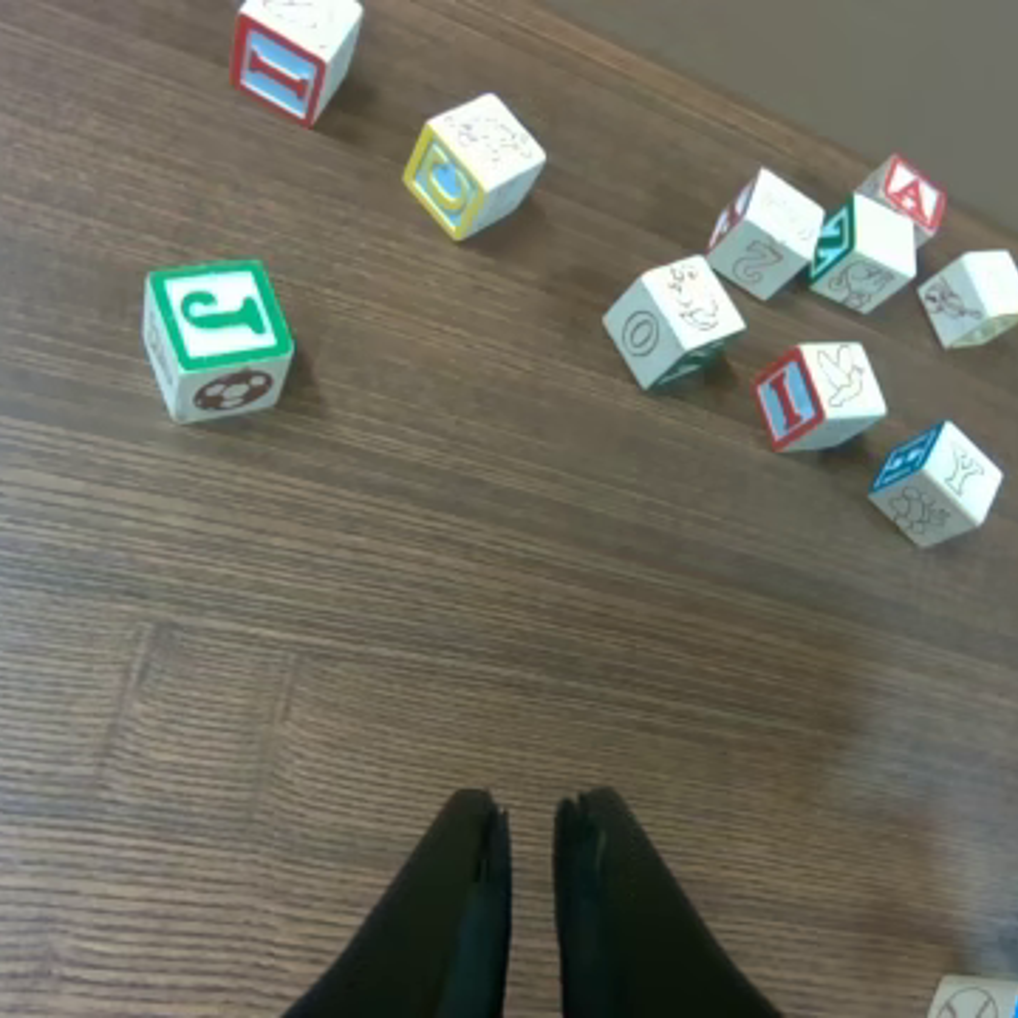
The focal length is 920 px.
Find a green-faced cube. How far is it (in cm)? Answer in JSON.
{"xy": [216, 326], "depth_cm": 23.1}
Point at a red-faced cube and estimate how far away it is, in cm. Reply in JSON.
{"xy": [298, 74], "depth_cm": 28.6}
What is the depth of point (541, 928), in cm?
24.0
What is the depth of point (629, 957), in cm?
6.1
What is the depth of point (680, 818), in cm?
26.7
